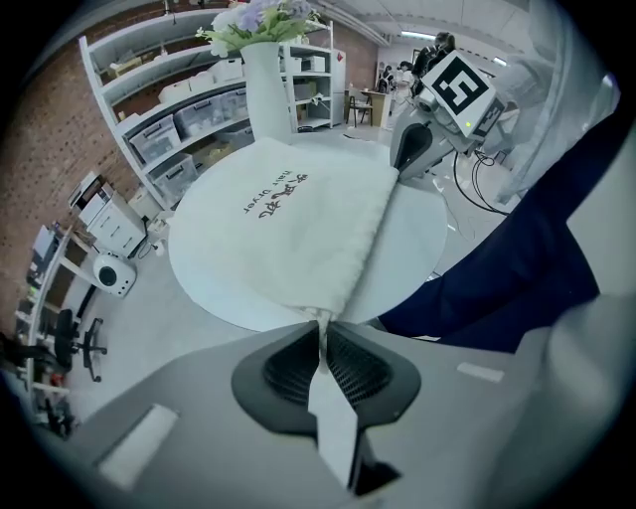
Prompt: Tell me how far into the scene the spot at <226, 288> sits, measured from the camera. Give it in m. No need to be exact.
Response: 0.14m

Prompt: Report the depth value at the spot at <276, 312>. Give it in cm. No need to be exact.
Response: 13cm

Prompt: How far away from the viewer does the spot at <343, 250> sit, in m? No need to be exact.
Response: 0.14m

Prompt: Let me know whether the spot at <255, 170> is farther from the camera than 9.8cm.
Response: yes

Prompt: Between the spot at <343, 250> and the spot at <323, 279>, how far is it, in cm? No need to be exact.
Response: 3cm

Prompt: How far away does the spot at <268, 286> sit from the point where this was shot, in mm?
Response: 135mm

